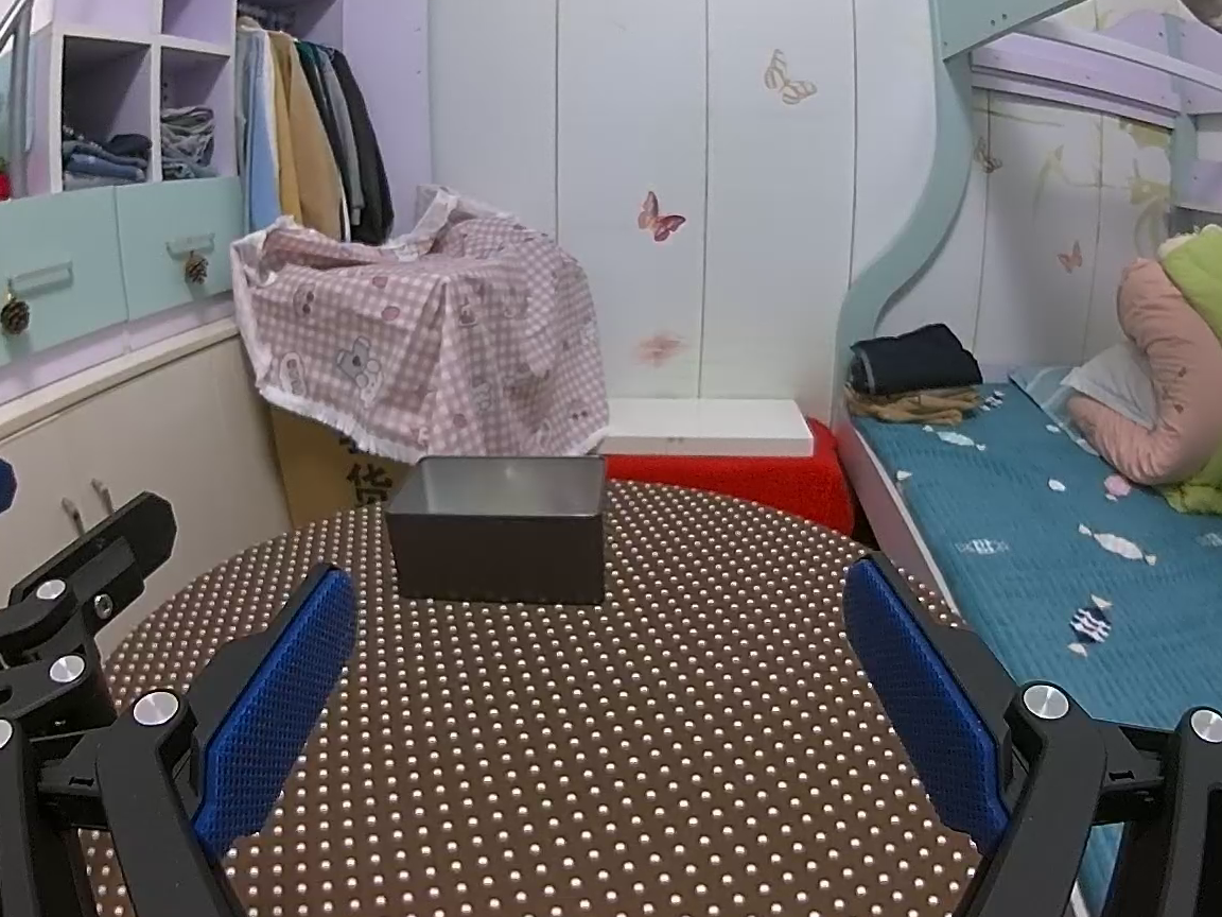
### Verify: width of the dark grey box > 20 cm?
No

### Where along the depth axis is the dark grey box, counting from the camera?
Approx. 41.0 cm

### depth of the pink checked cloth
Approx. 106.6 cm

